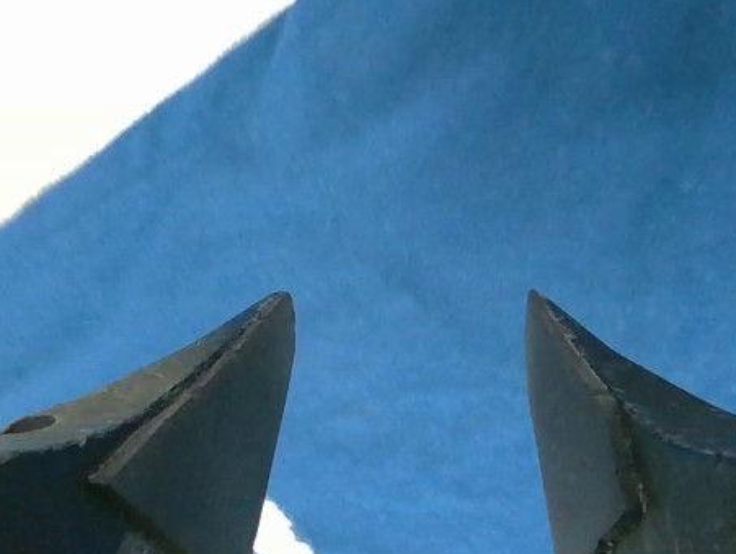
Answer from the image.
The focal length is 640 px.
Measured from the camera, point x=336, y=23 is 0.170 meters away.
The distance from the camera to point x=368, y=427 is 0.252 meters.
Point x=426, y=23 lies at roughly 0.170 meters from the camera.
The direct distance between point x=598, y=10 and point x=368, y=427 works out to 0.168 meters.
Between point x=281, y=103 and point x=598, y=10, the greater distance from the camera belongs to point x=281, y=103.
